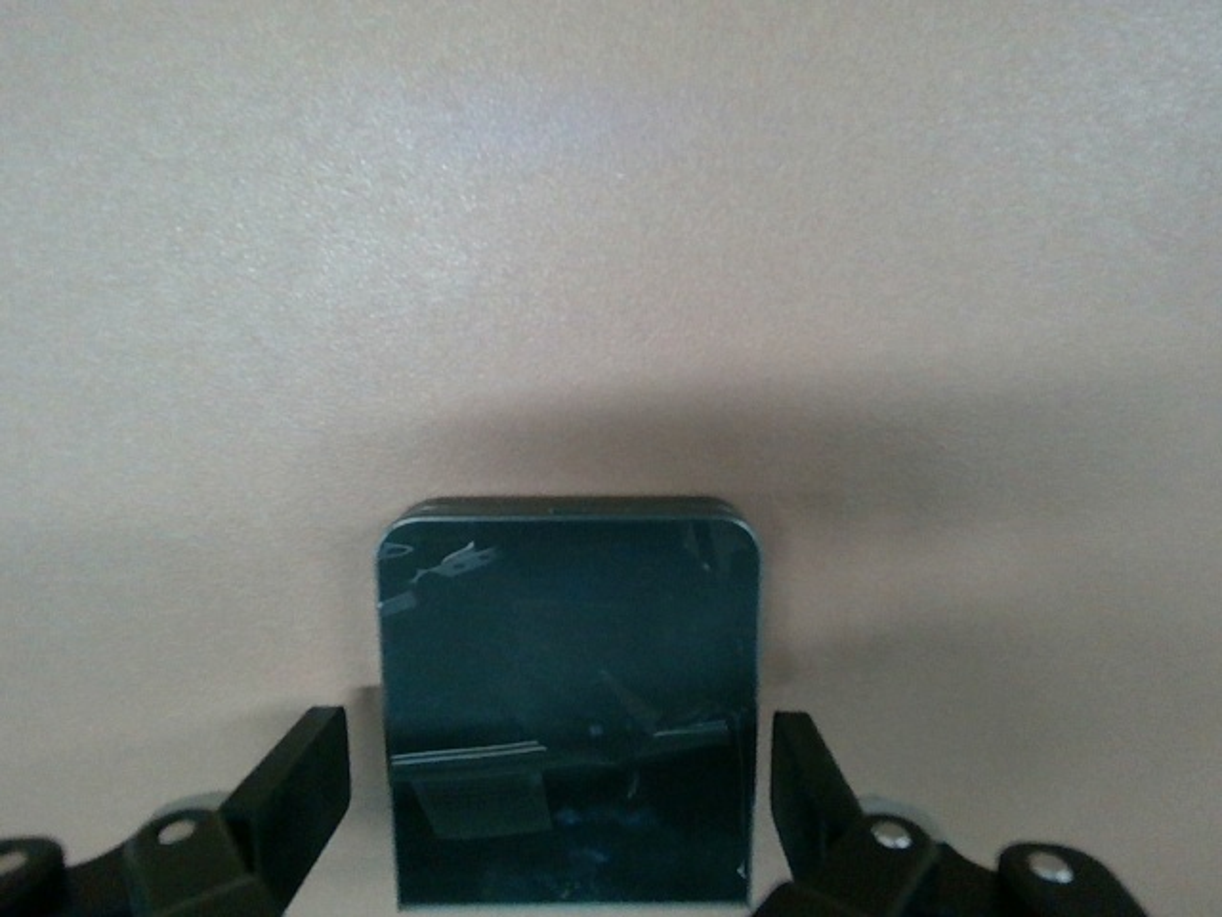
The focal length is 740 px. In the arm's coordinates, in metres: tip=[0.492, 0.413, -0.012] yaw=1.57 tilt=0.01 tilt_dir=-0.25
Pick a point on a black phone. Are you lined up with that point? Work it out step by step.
Black phone: pixel (569, 707)
Spot straight below the gripper: (567, 730)
Error right in the image ~ 0.002 m
Error up in the image ~ 0.015 m
Image right, in the arm's axes = (cos(yaw), sin(yaw)) = (cos(1.57), sin(1.57)) = (0.001, 1.000)
Image up, in the arm's axes = (-sin(yaw), cos(yaw)) = (-1.000, 0.001)
Move = error right * image right + error up * image up = 0.002 * (0.001, 1.000) + 0.015 * (-1.000, 0.001) = (-0.015, 0.002) m
Target = tip + move = (0.492, 0.413) + (-0.015, 0.002) = (0.477, 0.415) m
Distance to move = sqrt((-0.015)**2 + 0.002**2) = 0.015 m
Lined up (within 0.02 m)? 0.015 < 0.02, so yes
